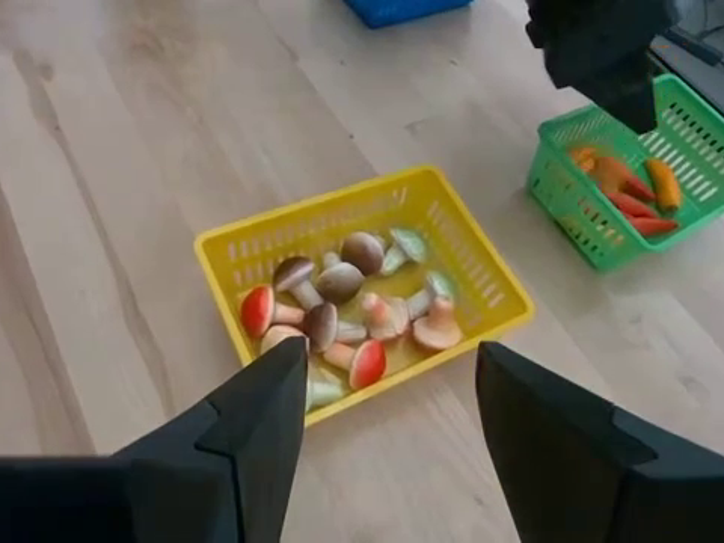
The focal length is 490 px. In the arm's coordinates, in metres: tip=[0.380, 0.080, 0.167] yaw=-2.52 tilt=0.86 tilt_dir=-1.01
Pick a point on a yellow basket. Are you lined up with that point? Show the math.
Yellow basket: at (406, 198)
Going straight down, the gripper lands at: (346, 468)
Error right in the picture ≈ 0.034 m
Error up in the picture ≈ 0.155 m
Picture right, in the arm's axes = (cos(yaw), sin(yaw)) = (cos(-2.52), sin(-2.52)) = (-0.813, -0.582)
Picture up, in the arm's axes = (-sin(yaw), cos(yaw)) = (0.582, -0.813)
Move = error right × picture right + error up × picture up = 0.034 × (-0.813, -0.582) + 0.155 × (0.582, -0.813) = (0.063, -0.146) m
Target = tip + move = (0.380, 0.080) + (0.063, -0.146) = (0.443, -0.066) m
Length of the move = √(0.063² + (-0.146)²) = 0.159 m
Lined up (within 0.02 m)? 0.159 ≥ 0.02, so no
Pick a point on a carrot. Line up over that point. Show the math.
Carrot: at (661, 174)
Going straight down, the gripper lands at: (346, 468)
Error right in the picture ≈ 0.249 m
Error up in the picture ≈ 0.223 m
Picture right, in the arm's axes = (cos(yaw), sin(yaw)) = (cos(-2.52), sin(-2.52)) = (-0.813, -0.582)
Picture up, in the arm's axes = (-sin(yaw), cos(yaw)) = (0.582, -0.813)
Move = error right × picture right + error up × picture up = 0.249 × (-0.813, -0.582) + 0.223 × (0.582, -0.813) = (-0.073, -0.326) m
Target = tip + move = (0.380, 0.080) + (-0.073, -0.326) = (0.307, -0.246) m
Length of the move = √((-0.073)² + (-0.326)²) = 0.334 m
Already lined up (within 0.02 m)? 0.334 ≥ 0.02, so no
